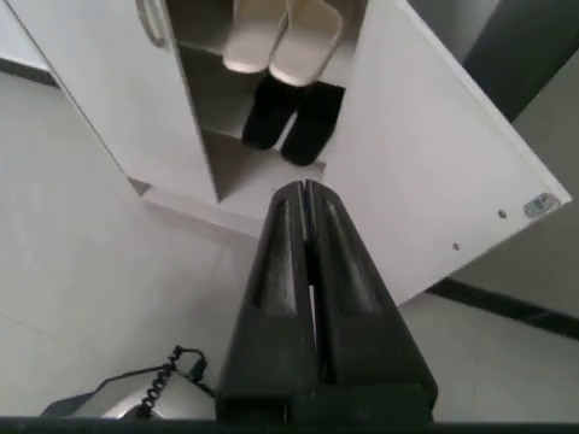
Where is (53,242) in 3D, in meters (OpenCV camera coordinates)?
(-0.677, 0.075, 1.090)

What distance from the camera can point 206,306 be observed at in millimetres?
1037

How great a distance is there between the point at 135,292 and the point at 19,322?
0.327 m

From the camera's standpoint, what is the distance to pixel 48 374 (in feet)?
3.288

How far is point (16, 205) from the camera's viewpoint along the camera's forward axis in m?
1.127

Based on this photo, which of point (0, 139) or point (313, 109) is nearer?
point (313, 109)

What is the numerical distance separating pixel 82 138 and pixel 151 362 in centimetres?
71.9

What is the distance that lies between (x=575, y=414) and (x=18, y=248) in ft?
5.083

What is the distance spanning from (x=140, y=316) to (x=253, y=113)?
2.074ft

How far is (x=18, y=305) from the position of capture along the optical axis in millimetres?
1054

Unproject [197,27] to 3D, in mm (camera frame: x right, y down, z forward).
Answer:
(-159, -324, 658)

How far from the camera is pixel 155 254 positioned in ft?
3.562

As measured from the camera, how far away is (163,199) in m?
1.138

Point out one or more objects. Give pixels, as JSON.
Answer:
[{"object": "coiled cable", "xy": [164, 380]}, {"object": "door", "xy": [437, 181]}]

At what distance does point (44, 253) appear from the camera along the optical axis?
3.570ft

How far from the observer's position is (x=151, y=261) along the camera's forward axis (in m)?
1.084

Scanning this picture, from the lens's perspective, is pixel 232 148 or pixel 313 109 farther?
pixel 232 148
